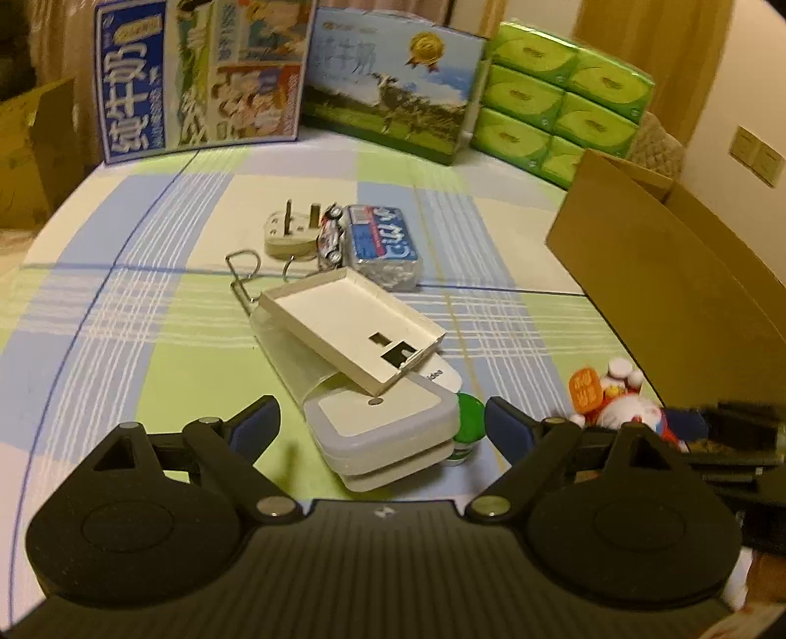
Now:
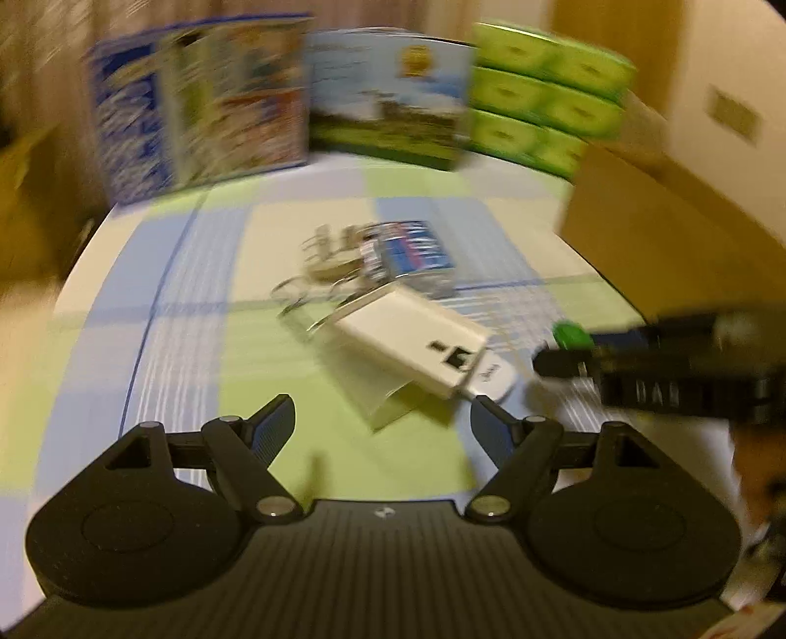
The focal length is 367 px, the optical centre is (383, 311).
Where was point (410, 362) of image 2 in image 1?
[343, 351]
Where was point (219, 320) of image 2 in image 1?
[172, 284]
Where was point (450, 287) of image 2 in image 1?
[412, 282]
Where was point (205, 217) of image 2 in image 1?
[186, 180]
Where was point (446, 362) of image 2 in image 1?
[384, 356]
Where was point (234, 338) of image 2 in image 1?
[180, 304]
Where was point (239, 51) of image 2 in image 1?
[244, 19]
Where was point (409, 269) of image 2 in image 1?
[370, 256]
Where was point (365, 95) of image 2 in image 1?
[370, 78]
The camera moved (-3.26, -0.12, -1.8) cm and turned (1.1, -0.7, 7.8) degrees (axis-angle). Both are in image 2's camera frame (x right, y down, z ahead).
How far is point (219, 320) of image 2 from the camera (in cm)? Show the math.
Same point in image 1: (172, 284)
Lens distortion: too large to triangulate
Estimated depth ≈ 27.2 cm
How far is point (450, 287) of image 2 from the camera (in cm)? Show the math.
Same point in image 1: (412, 282)
Lens distortion: small
Corrected for the turn = (412, 282) rotated by (-1.1, 0.7, -7.8) degrees = (413, 285)
Shift in x = 413 - 450 = -37 px
Pixels from centre = 413 - 383 = 30 px
Depth = (focal length × move right - pixels from centre × move ahead) / shift = (367 × (-3.26) - 30 × (-1.8)) / (-37) = (-1196.42 - (-54)) / (-37) = -1142.42 / (-37) = 30.9 cm
